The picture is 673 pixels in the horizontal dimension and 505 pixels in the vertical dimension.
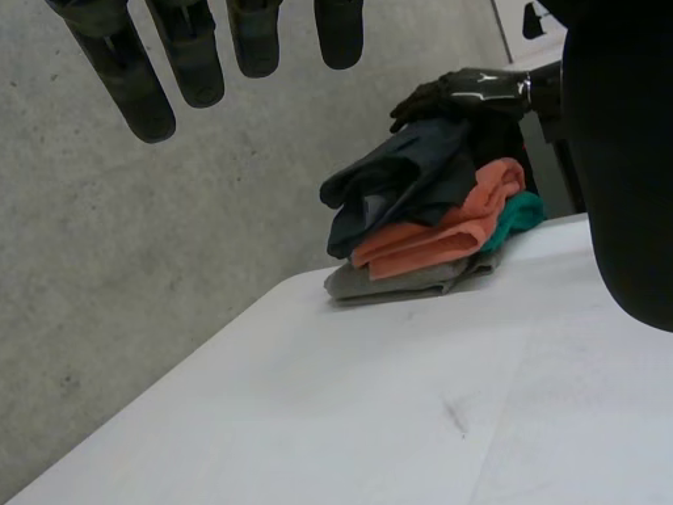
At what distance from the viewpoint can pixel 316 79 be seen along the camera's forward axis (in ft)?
3.99

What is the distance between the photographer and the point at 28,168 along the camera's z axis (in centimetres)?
67.5

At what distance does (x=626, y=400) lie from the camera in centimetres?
34.1

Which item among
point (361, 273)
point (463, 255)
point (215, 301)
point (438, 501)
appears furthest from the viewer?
point (215, 301)

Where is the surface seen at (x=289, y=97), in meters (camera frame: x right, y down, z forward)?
(-0.102, -0.338, 1.125)

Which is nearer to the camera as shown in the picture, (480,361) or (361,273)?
(480,361)

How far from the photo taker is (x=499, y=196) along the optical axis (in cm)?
58.9

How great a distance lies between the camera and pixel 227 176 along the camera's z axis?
0.94m

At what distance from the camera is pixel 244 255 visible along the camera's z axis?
0.94 metres

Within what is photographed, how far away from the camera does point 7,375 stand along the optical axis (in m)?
0.62

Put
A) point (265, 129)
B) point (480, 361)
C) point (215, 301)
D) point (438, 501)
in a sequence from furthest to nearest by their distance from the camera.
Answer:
point (265, 129)
point (215, 301)
point (480, 361)
point (438, 501)

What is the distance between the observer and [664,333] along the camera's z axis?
0.39 m

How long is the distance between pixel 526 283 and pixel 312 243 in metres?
0.61

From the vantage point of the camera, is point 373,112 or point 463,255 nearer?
point 463,255

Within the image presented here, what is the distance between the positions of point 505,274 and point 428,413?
0.24 metres

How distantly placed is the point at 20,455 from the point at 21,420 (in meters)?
0.04

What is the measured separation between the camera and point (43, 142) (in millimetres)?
696

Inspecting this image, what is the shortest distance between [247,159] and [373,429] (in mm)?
680

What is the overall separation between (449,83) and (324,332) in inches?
13.58

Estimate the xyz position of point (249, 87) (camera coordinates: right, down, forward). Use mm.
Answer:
(-172, -330, 1031)

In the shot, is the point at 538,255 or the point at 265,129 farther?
the point at 265,129

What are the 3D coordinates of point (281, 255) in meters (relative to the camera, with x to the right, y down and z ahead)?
(-0.108, 0.005, 1.024)

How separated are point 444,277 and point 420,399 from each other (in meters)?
0.20
